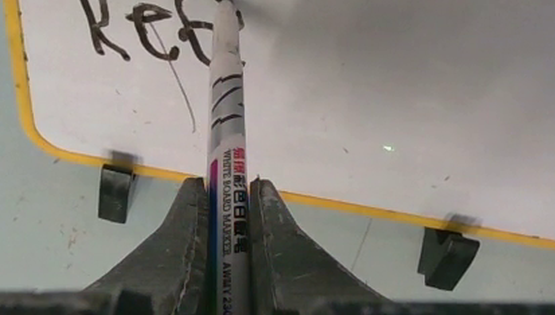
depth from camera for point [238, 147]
13.7 cm.

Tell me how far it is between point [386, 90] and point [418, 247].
10.1 cm.

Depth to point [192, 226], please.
10.5 cm.

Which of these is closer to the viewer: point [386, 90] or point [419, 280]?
Point [386, 90].

